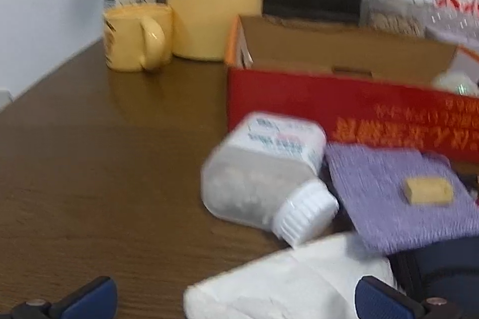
**Does a 4 in opening suffice to grasp the white plastic bottle seen at (260, 179) across its width?
(A) Yes (B) No**
(A) Yes

**Is the mug seen at (137, 31) nearer to the camera than the white plastic bottle seen at (260, 179), or the other way round?
(A) the mug (B) the white plastic bottle**
(B) the white plastic bottle

**How far is the mug seen at (137, 31) to the purple cloth pouch seen at (368, 179)?
(A) 13.4 in (B) 6.3 in (C) 2.9 in**
(A) 13.4 in

